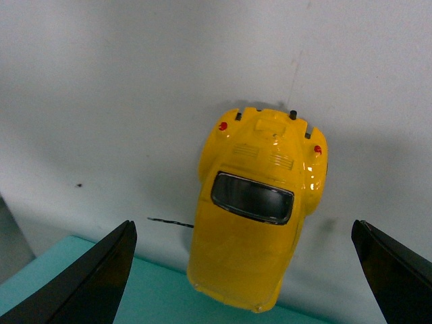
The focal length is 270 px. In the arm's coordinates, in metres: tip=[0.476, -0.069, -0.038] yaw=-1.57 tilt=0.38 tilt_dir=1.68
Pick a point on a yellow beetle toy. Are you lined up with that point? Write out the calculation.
Yellow beetle toy: at (256, 223)
Spot straight below the gripper: (239, 222)
Gap right in the image ≈ 0.008 m
Gap up in the image ≈ 0.010 m
Image right, in the arm's axes = (cos(yaw), sin(yaw)) = (cos(-1.57), sin(-1.57)) = (0.001, -1.000)
Image up, in the arm's axes = (-sin(yaw), cos(yaw)) = (1.000, 0.001)
Move = gap right * image right + gap up * image up = 0.008 * (0.001, -1.000) + 0.010 * (1.000, 0.001) = (0.010, -0.008) m
Target = tip + move = (0.476, -0.069) + (0.010, -0.008) = (0.486, -0.077) m
Length of the move = sqrt(0.010^2 + (-0.008)^2) = 0.013 m
Lined up (within 0.02 m)? 0.013 < 0.02, so yes
